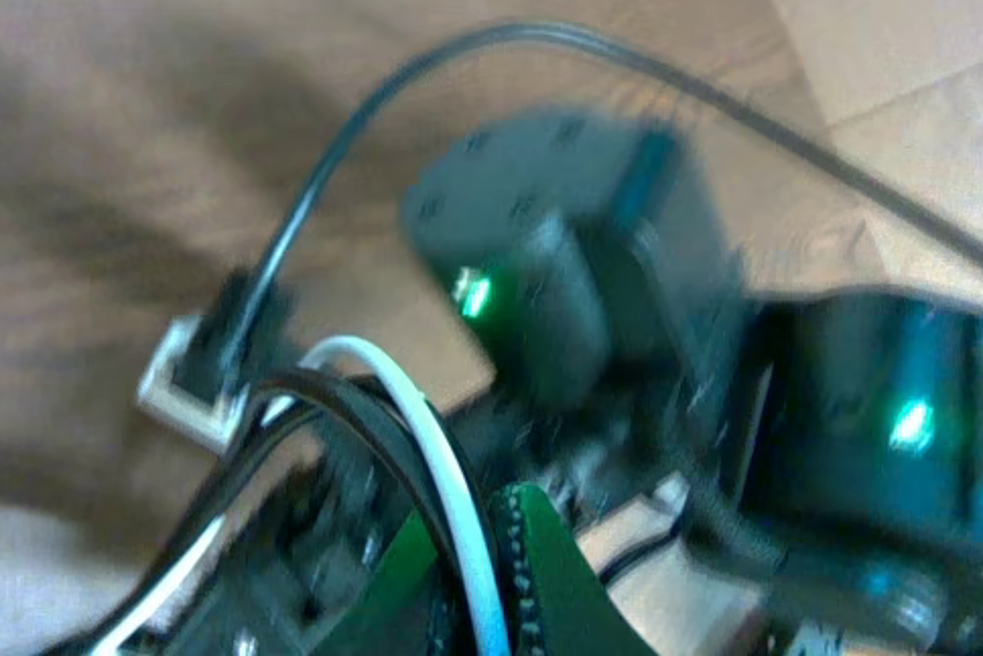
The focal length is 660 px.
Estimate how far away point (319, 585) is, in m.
0.17
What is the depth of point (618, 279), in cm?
14.6
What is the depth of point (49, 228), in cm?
28.4
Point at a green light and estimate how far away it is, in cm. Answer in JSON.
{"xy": [914, 425], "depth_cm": 14.9}
